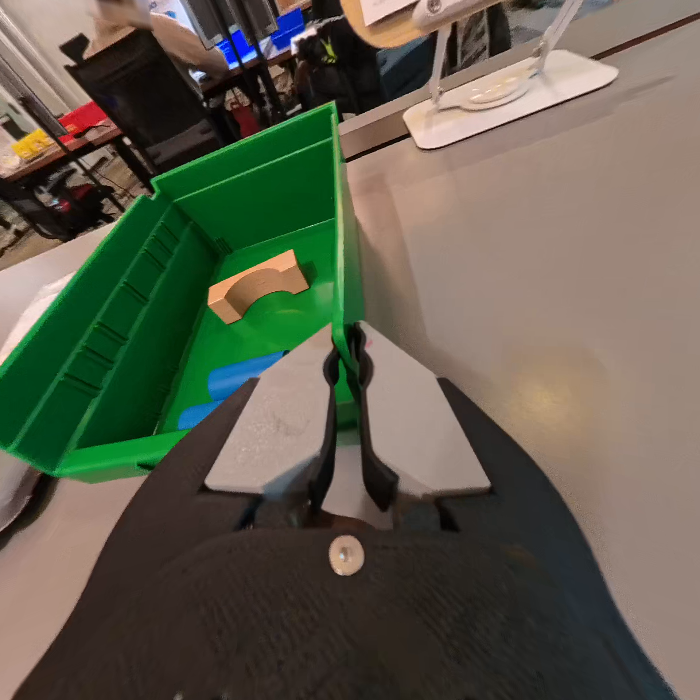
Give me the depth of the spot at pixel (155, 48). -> The depth is 51.3 in.
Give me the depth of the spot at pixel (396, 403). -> The depth is 3.4 in.
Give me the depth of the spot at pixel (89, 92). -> The depth is 54.5 in.
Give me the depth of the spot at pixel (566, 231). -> The depth is 9.1 in.
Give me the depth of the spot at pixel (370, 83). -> The depth is 55.8 in.
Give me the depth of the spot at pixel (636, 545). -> The depth is 4.9 in.
